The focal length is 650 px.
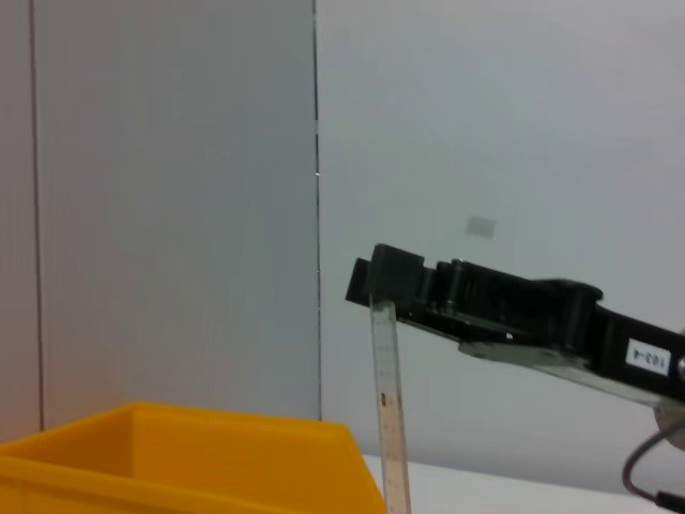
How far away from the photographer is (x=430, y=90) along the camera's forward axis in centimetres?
73.9

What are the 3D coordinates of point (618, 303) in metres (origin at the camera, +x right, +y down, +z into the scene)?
(0.288, 0.045, 0.669)

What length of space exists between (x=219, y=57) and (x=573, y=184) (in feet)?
1.243

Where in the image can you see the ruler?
(387,407)

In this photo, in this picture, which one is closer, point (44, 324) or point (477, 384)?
point (44, 324)

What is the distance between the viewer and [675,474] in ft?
2.138

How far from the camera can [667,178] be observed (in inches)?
25.50

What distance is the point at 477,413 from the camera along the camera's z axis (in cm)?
73.0

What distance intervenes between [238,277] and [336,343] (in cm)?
19.8

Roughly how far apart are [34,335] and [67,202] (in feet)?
0.308

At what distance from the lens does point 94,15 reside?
479 mm

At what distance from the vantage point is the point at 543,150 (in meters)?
0.693

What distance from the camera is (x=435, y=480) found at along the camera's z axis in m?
0.681

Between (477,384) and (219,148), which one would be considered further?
(477,384)

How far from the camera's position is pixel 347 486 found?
1.423 feet

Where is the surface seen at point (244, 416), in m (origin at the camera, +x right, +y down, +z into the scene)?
(-0.066, 0.114, 0.477)

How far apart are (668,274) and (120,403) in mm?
524

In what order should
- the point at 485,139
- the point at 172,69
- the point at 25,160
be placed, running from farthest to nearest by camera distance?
the point at 485,139
the point at 172,69
the point at 25,160
